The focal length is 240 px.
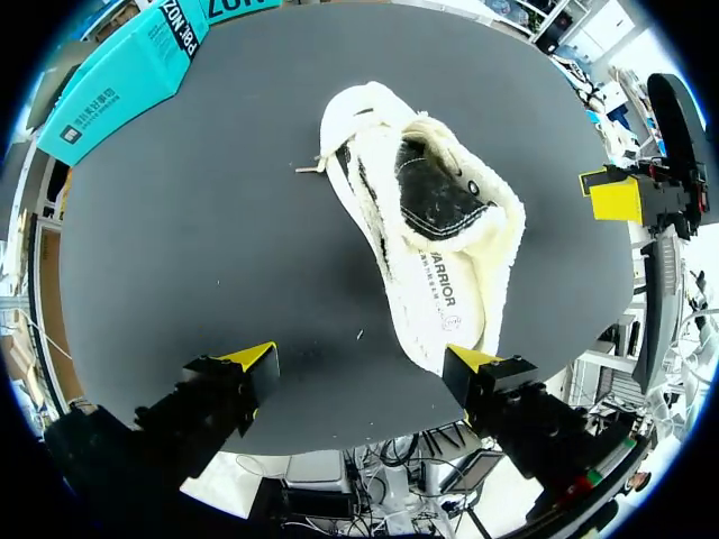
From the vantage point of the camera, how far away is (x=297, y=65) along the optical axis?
8.41 inches

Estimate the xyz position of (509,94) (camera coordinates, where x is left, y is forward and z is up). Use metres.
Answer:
(-0.230, 0.244, 0.264)

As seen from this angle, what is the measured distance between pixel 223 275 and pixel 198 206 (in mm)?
77

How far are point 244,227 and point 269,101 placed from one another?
0.150 m

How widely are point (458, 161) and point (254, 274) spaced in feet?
0.586

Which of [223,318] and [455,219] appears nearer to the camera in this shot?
[455,219]

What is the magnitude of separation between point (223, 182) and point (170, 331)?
16.1cm

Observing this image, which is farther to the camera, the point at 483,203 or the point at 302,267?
the point at 302,267

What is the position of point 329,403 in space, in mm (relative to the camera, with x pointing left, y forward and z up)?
(29, 187, -126)

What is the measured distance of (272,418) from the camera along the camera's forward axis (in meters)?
0.180

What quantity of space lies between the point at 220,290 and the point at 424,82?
0.328 m

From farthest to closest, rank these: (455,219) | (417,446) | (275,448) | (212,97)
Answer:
(417,446), (212,97), (275,448), (455,219)

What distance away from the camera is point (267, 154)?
0.201m

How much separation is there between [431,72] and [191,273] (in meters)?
0.372

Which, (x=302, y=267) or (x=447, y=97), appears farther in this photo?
(x=447, y=97)

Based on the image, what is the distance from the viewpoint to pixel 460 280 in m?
0.142

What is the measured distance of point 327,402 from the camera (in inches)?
7.34

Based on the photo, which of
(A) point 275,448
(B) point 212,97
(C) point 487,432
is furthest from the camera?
(B) point 212,97

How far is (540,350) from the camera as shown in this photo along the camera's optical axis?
0.694 ft

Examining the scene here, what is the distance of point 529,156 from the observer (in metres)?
0.233

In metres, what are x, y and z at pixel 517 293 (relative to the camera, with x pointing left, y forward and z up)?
(-0.166, 0.213, -0.031)

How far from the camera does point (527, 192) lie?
226 mm

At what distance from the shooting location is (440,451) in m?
0.679
